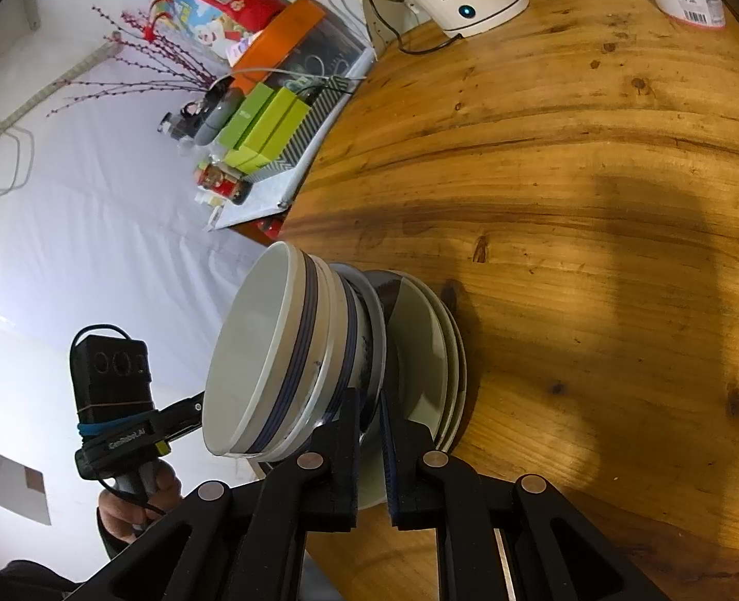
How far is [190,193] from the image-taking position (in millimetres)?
995

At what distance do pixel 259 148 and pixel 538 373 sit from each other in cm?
57.8

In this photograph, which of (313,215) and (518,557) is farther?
(313,215)

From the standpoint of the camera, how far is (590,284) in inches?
5.10

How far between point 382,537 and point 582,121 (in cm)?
29.9

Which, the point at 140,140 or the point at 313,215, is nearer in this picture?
the point at 313,215

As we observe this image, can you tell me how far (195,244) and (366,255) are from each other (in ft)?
3.39

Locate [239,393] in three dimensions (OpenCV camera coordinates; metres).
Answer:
(-0.074, 0.052, 0.165)

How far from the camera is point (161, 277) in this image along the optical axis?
100.4 centimetres

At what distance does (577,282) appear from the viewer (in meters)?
0.14

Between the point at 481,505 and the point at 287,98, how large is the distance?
25.94 inches

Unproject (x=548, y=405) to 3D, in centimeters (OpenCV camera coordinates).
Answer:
(8.4, 4.8, 12.5)

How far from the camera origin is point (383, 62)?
45.9 cm

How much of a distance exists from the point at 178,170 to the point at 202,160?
187 mm

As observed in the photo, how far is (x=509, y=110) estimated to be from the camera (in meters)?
0.20

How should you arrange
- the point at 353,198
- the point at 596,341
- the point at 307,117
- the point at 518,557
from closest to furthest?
the point at 518,557
the point at 596,341
the point at 353,198
the point at 307,117

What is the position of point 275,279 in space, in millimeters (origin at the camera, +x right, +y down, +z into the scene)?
(-51, -12, 167)

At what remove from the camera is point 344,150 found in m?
0.40

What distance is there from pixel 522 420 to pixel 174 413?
0.20 m

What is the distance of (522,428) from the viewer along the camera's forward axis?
0.427 ft

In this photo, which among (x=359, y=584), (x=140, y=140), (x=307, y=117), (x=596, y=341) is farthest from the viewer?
(x=140, y=140)

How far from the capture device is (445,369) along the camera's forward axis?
0.450 feet

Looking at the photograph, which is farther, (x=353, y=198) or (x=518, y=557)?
(x=353, y=198)
